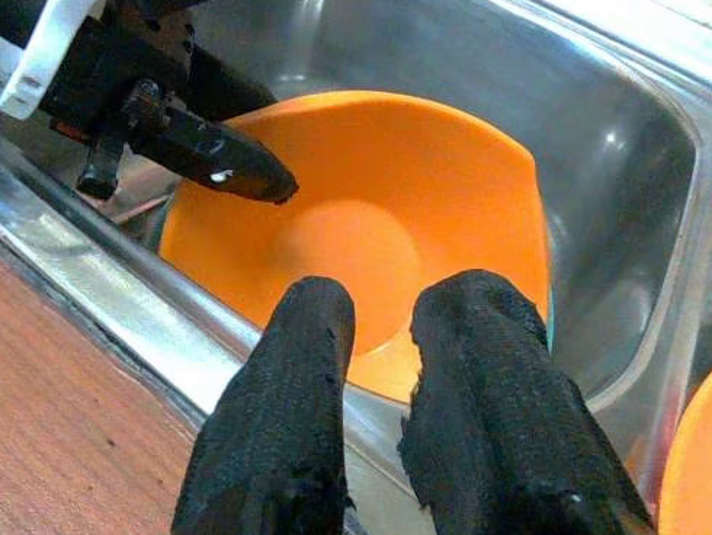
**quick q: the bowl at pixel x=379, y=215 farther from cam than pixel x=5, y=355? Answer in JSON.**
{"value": true}

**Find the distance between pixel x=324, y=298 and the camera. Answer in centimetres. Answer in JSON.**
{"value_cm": 9.5}

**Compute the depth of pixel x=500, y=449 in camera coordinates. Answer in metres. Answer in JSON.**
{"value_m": 0.063}

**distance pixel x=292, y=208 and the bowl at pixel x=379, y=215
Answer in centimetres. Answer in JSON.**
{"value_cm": 4.7}

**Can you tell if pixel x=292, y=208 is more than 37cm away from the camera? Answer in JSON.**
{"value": false}

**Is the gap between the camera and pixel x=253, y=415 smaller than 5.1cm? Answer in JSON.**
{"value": false}

